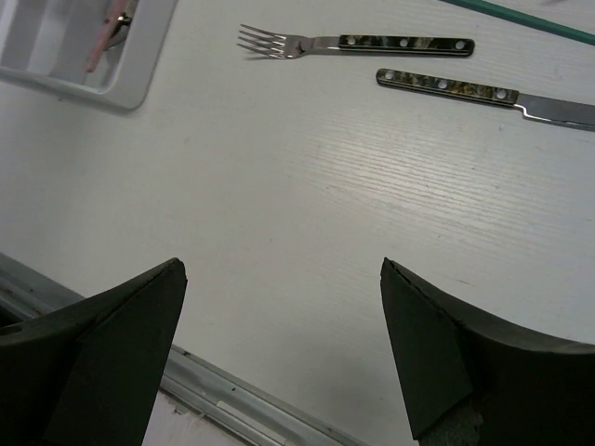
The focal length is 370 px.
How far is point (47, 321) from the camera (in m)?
0.083
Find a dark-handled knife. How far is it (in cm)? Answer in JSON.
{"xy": [483, 96], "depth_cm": 29.3}
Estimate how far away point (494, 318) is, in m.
0.088
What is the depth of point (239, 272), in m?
0.354
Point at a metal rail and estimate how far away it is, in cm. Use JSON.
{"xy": [232, 390], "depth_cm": 35.0}
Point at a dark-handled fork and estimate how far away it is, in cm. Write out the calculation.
Pixel: (353, 44)
Endpoints: (241, 40), (469, 54)
Span in the image = √((469 - 241)² + (54 - 40)²) = 228 px
Actual span ≈ 21.8 cm
Distance from the camera = focal length · actual span / span in the image = 370 · 21.8 / 228 = 35.4 cm
